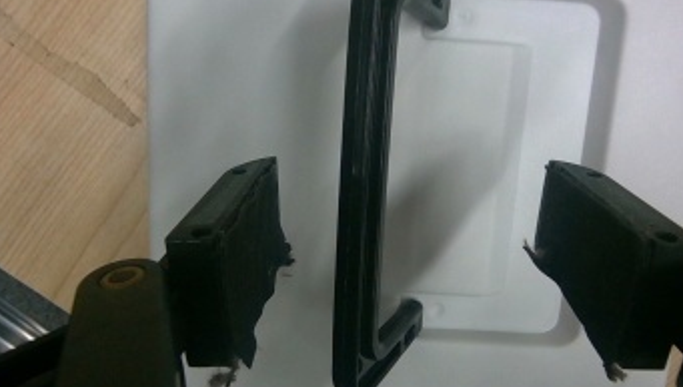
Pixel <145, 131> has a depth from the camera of 7 in.
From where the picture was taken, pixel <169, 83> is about 5 in away.
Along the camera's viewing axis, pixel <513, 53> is 5 in out.
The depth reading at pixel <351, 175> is 4 in.
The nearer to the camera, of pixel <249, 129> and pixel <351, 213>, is pixel <351, 213>.
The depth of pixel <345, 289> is 4 in.
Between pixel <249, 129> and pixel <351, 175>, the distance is 2 in.
